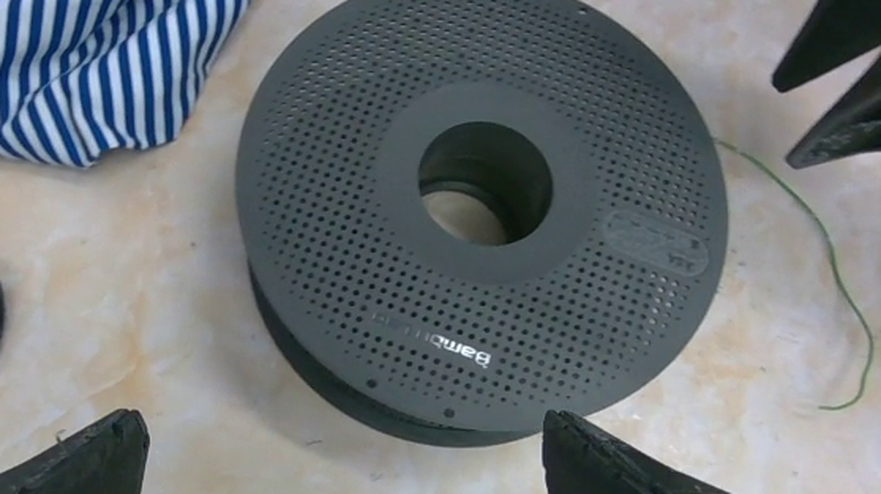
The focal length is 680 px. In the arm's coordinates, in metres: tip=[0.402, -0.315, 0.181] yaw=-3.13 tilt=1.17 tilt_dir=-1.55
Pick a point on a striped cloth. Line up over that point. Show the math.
Striped cloth: pixel (68, 48)
Spot straight below the gripper: (344, 492)
Error right in the picture ~ -0.133 m
Error up in the picture ~ 0.204 m
Picture right, in the arm's axes = (cos(yaw), sin(yaw)) = (cos(-3.13), sin(-3.13)) = (-1.000, -0.012)
Picture up, in the arm's axes = (-sin(yaw), cos(yaw)) = (0.012, -1.000)
Move = error right * picture right + error up * picture up = -0.133 * (-1.000, -0.012) + 0.204 * (0.012, -1.000) = (0.135, -0.202) m
New position = tip + move = (0.402, -0.315) + (0.135, -0.202) = (0.537, -0.517) m
Distance to move = sqrt(0.135**2 + (-0.202)**2) = 0.243 m
Lined up to begin with (within 0.02 m)? 0.243 >= 0.02, so no
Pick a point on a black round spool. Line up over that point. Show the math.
Black round spool: pixel (463, 84)
Spot straight below the gripper: (344, 492)
Error right in the picture ~ 0.049 m
Error up in the picture ~ 0.160 m
Picture right, in the arm's axes = (cos(yaw), sin(yaw)) = (cos(-3.13), sin(-3.13)) = (-1.000, -0.012)
Picture up, in the arm's axes = (-sin(yaw), cos(yaw)) = (0.012, -1.000)
Move = error right * picture right + error up * picture up = 0.049 * (-1.000, -0.012) + 0.160 * (0.012, -1.000) = (-0.047, -0.161) m
New position = tip + move = (0.402, -0.315) + (-0.047, -0.161) = (0.355, -0.476) m
Distance to move = sqrt((-0.047)**2 + (-0.161)**2) = 0.168 m
Lined up to begin with (within 0.02 m)? 0.168 >= 0.02, so no
